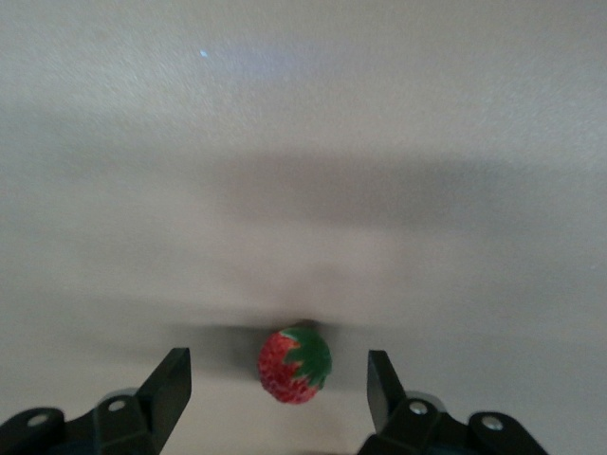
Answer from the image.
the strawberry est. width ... 3.2 cm
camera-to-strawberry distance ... 14.9 cm
